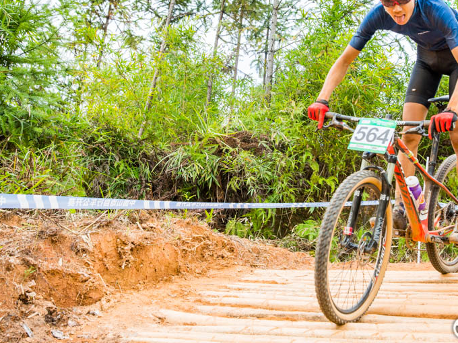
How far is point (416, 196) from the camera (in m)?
2.609
